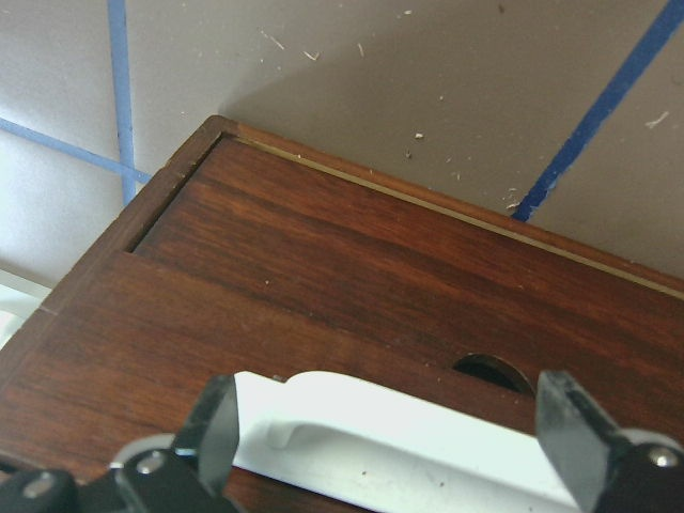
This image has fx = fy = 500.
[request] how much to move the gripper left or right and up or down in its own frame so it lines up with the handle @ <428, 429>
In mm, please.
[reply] right 15 mm; down 22 mm
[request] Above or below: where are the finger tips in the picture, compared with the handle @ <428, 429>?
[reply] above
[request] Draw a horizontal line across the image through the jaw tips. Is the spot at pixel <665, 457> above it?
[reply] no
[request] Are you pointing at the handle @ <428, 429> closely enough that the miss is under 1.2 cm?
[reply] no
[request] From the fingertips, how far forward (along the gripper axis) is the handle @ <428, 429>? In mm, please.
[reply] 7 mm
